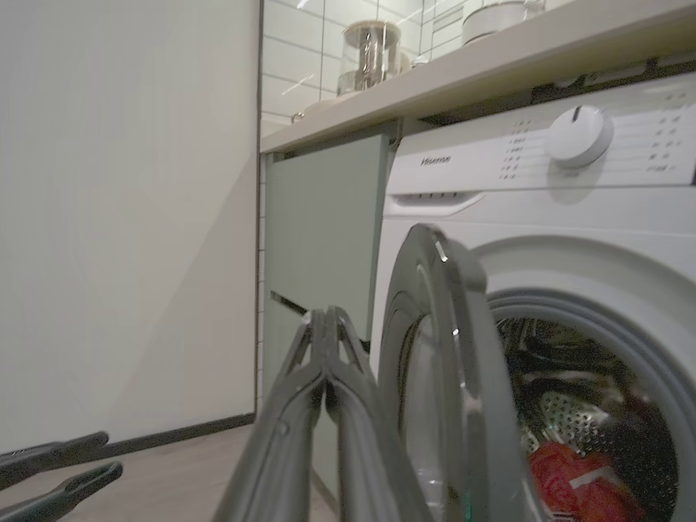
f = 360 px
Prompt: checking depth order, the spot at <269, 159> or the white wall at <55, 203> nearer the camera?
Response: The white wall at <55, 203>

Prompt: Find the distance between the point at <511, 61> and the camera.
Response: 16.0 inches

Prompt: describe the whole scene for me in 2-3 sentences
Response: A white front-loading washing machine sits under a pale countertop with its round door open and something red inside the drum. Next to it is a light green cabinet, with a clear container and other items on the counter against white tile. Dark gripper fingers reach in from the bottom of the view, and a plain white wall or panel fills the left side.

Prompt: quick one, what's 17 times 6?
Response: 102

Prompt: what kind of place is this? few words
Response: indoor kitchen or laundry area

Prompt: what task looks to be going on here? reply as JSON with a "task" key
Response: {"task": "loading or unloading a washing machine"}

